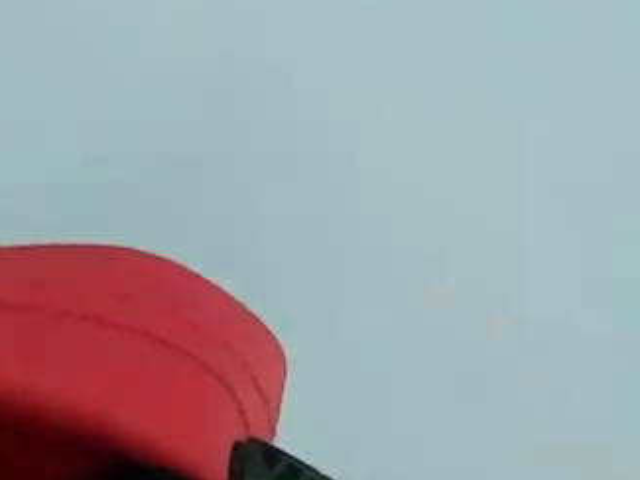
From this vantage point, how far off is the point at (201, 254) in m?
0.443
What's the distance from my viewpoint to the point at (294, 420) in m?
0.486
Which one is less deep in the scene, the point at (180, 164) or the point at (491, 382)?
point at (180, 164)
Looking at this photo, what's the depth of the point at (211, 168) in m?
0.428
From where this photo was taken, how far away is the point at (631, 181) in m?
0.458
